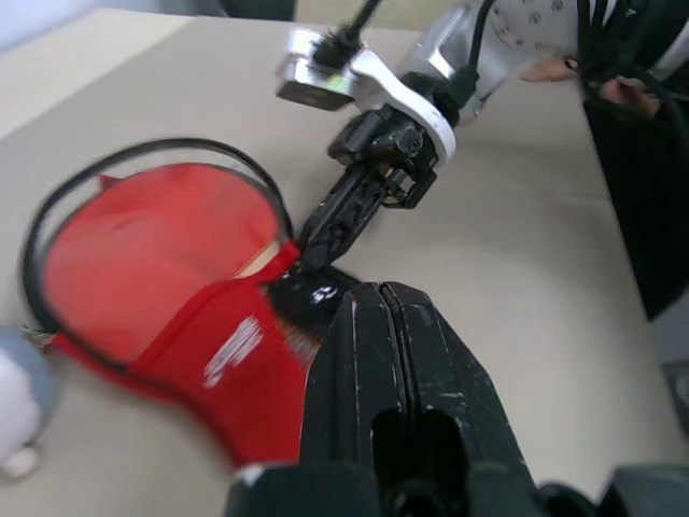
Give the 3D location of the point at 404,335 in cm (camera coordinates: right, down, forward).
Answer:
(1.0, 1.3, 7.1)

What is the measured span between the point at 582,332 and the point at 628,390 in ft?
0.132

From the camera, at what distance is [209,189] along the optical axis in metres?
0.314

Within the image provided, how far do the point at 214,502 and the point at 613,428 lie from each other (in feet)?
0.674

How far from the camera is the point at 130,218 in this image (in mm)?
297

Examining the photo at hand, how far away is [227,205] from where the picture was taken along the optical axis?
30.5 centimetres

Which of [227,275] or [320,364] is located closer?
[320,364]

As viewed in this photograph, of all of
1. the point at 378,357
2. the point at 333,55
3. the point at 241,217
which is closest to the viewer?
the point at 378,357

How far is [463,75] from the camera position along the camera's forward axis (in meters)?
0.241

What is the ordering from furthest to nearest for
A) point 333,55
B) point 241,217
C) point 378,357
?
point 241,217, point 333,55, point 378,357

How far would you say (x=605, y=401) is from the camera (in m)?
0.231

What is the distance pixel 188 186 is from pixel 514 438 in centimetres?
30.1

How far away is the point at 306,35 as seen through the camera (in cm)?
21.6

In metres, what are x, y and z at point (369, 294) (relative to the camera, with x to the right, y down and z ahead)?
(0.005, 0.007, 0.084)

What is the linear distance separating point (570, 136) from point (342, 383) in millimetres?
435

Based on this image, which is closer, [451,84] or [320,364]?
[320,364]

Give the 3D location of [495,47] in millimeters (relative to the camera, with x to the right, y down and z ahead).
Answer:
(90, -126, 249)

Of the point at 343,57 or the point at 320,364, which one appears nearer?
the point at 320,364

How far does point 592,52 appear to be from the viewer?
0.776 ft

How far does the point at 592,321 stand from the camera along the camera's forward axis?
0.267 meters

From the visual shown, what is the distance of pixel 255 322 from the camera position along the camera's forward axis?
0.234 metres

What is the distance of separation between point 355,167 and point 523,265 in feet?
0.464

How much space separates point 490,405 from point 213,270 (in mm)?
233
